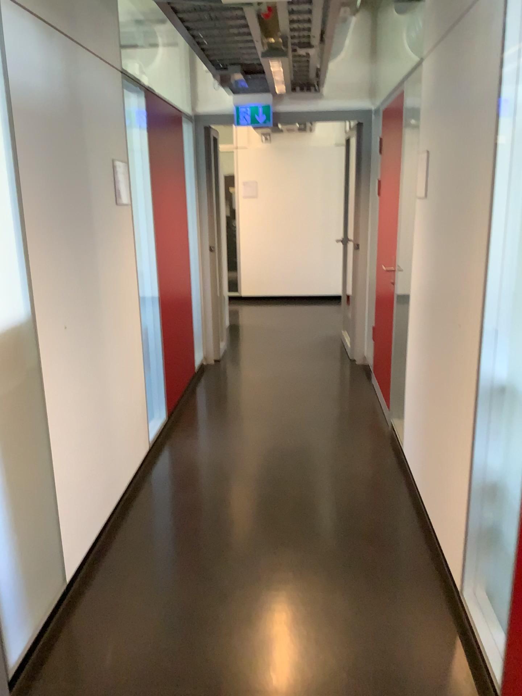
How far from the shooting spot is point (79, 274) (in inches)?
95.0

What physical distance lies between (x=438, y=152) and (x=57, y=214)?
1525 millimetres

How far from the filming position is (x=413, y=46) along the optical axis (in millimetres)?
2824

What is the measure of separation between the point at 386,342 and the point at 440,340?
1.47 meters

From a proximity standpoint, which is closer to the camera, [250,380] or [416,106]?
[416,106]

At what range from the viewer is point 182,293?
15.2 ft

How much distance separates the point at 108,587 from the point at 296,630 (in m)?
0.78

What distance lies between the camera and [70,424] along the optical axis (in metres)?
2.32

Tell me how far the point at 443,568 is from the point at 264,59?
9.74ft

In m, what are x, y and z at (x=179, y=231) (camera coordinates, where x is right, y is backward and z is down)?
(-0.62, -4.47, -0.85)

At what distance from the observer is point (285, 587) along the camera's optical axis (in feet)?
7.59

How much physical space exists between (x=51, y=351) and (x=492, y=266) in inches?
61.9

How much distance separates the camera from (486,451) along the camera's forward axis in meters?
1.97

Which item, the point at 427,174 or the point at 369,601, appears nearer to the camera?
the point at 369,601

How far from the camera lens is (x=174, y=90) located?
4871 mm

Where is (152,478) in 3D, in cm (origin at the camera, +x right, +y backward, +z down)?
(-60, -321, 77)

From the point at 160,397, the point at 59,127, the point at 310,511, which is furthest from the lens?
the point at 160,397

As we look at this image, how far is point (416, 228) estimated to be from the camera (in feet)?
10.8

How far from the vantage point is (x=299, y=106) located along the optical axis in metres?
4.88

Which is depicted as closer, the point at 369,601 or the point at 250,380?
the point at 369,601

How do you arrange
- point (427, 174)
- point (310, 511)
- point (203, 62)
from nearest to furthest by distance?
point (427, 174) → point (310, 511) → point (203, 62)

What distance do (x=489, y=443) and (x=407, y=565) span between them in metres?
0.77

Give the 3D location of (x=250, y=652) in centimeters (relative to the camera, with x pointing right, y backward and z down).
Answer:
(-3, -198, 107)
